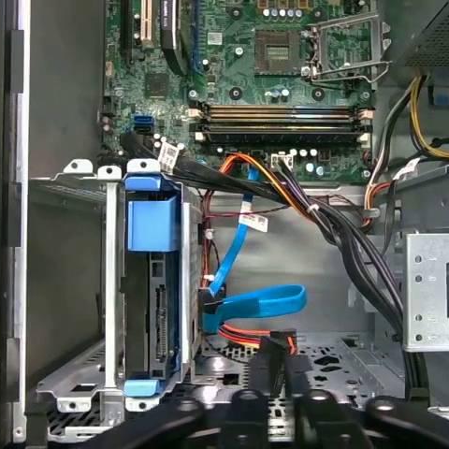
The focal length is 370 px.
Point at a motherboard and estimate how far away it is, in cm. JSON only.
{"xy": [268, 79], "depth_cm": 33.8}
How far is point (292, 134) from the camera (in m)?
0.312
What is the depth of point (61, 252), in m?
0.261
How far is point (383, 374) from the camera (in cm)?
26.0
